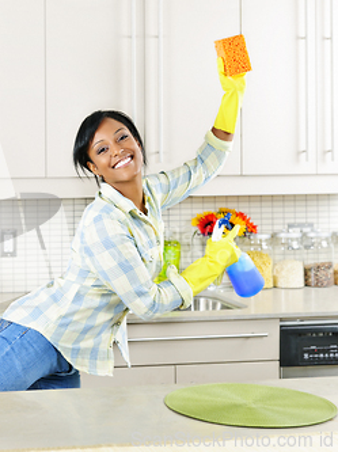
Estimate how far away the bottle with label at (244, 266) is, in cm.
160.9
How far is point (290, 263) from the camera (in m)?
2.996
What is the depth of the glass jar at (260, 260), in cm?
299.7
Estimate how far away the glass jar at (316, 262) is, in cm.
303.0
